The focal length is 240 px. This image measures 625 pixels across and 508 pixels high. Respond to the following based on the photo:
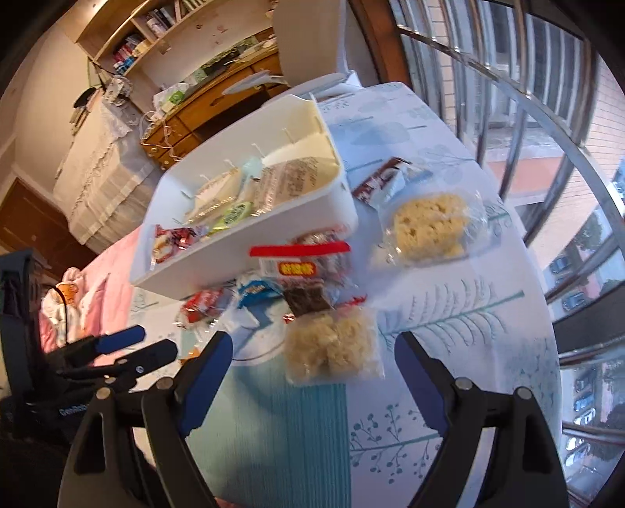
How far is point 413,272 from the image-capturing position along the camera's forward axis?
21.0 cm

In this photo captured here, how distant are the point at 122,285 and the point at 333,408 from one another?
93.9 centimetres

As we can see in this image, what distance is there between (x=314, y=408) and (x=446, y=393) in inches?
6.28

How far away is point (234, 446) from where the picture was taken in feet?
0.66

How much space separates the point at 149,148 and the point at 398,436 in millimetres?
1630

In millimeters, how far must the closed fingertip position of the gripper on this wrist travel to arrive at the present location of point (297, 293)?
78

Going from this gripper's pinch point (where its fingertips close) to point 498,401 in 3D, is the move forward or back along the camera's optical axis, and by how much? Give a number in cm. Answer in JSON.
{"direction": "back", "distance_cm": 7.0}

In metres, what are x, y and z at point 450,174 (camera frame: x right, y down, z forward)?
(0.161, -0.112, 0.233)

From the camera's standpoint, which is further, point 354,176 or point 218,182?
point 218,182

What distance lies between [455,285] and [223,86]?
1227 millimetres

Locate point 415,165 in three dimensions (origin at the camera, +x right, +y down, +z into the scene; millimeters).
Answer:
(121, -123, 247)

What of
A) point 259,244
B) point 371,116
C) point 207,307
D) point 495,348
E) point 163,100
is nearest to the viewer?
point 495,348

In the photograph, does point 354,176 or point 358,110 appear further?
point 358,110

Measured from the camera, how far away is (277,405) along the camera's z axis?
0.676 feet

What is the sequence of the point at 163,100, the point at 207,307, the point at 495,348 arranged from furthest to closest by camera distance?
the point at 163,100
the point at 207,307
the point at 495,348

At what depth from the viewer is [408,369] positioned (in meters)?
0.10

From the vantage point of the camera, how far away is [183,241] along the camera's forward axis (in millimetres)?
299

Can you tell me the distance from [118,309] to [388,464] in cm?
96.8

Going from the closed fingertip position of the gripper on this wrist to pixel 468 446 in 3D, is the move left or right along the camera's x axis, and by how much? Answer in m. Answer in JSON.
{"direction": "right", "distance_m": 0.043}

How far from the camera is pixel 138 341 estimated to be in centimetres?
18.5

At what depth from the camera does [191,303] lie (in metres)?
0.26

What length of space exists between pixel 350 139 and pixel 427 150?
4.68 inches

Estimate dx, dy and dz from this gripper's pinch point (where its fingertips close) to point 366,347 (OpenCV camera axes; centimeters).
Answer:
(4.0, 2.4, 4.7)

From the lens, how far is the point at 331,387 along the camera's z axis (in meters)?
0.20

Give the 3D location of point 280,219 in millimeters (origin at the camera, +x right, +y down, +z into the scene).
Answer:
(-28, -41, 196)

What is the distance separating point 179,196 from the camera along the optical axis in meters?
0.40

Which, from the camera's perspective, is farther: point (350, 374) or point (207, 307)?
point (207, 307)
